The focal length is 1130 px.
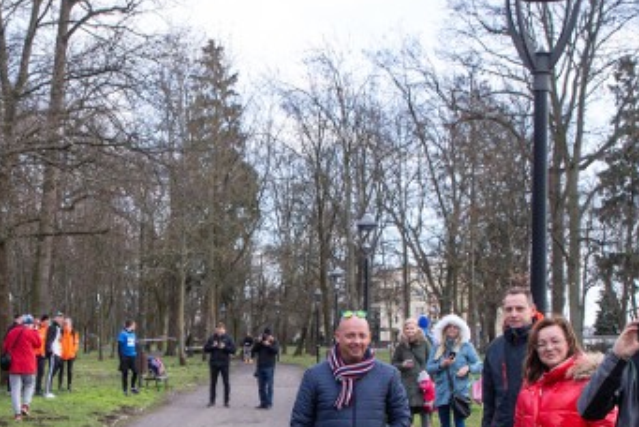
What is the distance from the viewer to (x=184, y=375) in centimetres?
3814

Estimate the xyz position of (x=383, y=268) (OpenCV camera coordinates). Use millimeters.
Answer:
(3544, 3171, 64502)

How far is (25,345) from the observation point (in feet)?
62.1

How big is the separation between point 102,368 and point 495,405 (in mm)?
35424

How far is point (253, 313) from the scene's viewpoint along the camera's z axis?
2962 inches

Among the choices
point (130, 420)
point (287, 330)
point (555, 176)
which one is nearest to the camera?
point (130, 420)

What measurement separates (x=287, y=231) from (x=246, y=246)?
684cm

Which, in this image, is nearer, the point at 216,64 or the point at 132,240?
the point at 132,240

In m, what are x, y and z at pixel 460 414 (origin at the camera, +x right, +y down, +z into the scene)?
(1.67, 2.42, 13.61)

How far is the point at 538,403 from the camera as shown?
626 cm

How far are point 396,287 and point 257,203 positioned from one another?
51.2 ft

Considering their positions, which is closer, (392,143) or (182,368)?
(182,368)

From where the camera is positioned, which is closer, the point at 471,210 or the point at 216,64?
the point at 471,210

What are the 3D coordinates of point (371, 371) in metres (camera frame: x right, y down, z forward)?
(0.31, 0.96, 6.86)

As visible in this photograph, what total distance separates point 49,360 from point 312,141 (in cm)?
3197

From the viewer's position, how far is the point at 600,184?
4496 centimetres

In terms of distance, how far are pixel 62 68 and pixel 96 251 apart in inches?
1083

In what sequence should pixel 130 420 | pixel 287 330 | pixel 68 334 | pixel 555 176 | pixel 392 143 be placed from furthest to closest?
pixel 287 330 → pixel 392 143 → pixel 555 176 → pixel 68 334 → pixel 130 420

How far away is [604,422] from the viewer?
19.8 ft

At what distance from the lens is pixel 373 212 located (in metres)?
52.7

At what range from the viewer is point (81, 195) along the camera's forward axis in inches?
844

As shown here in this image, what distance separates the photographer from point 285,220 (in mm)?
62436

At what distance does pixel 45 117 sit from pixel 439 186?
31479mm
